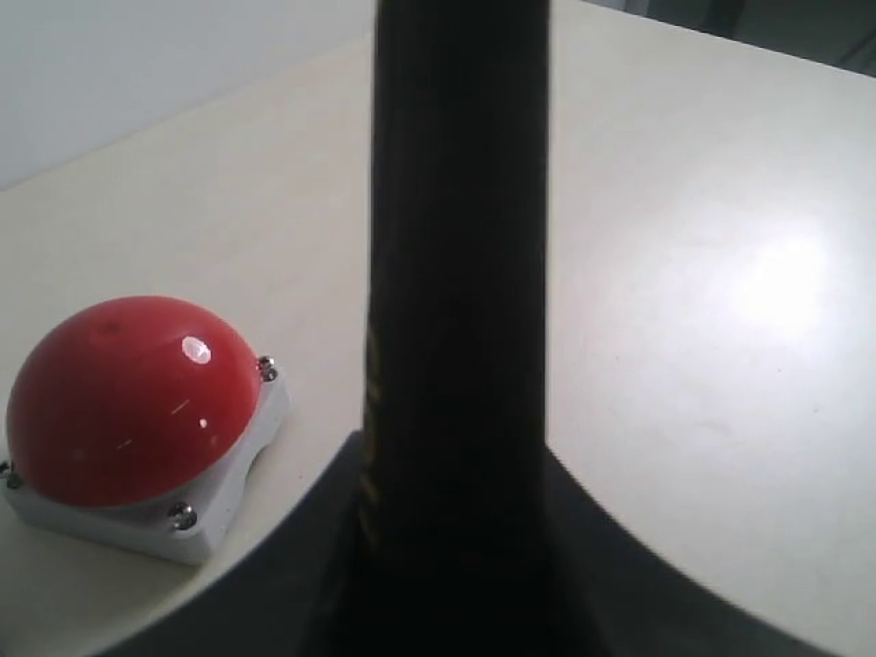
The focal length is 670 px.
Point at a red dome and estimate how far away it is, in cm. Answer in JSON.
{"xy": [130, 396], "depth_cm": 22.5}
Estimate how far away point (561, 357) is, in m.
0.35
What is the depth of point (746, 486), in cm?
29.7
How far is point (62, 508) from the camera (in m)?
0.24
